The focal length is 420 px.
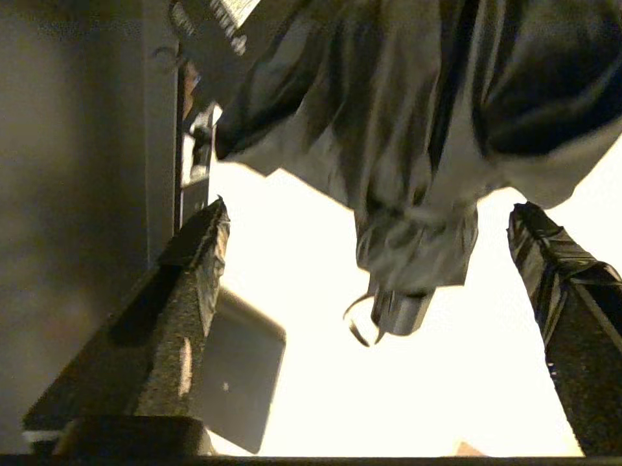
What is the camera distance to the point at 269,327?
0.49m

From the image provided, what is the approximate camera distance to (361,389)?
47.9 centimetres

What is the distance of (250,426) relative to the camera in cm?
59.4

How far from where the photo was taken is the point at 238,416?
23.23 inches

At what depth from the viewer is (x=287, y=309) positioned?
1.526ft
